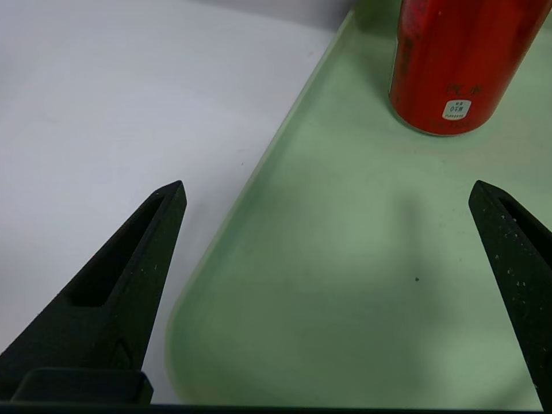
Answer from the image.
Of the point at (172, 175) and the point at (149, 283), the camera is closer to the point at (149, 283).
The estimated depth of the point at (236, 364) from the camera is 159 mm.
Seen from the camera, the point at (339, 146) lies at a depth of 207 mm.
